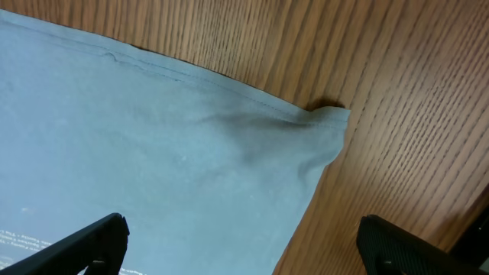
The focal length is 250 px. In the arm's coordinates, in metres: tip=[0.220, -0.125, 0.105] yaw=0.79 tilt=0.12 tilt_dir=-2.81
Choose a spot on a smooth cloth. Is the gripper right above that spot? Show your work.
Smooth cloth: at (143, 138)
Where the gripper would land: (258, 128)
Gap right in the image: about -0.102 m
Gap up in the image: about -0.015 m
Image right, in the arm's axes = (cos(yaw), sin(yaw)) = (cos(0.79), sin(0.79)) = (0.704, 0.710)
Image up, in the arm's axes = (-sin(yaw), cos(yaw)) = (-0.710, 0.704)
Move = gap right * image right + gap up * image up = -0.102 * (0.704, 0.710) + (-0.015) * (-0.710, 0.704) = (-0.061, -0.083) m
New position = tip + move = (0.220, -0.125) + (-0.061, -0.083) = (0.159, -0.208) m
Length of the move = sqrt((-0.061)^2 + (-0.083)^2) = 0.103 m
Lined up (within 0.02 m)? 0.103 >= 0.02, so no
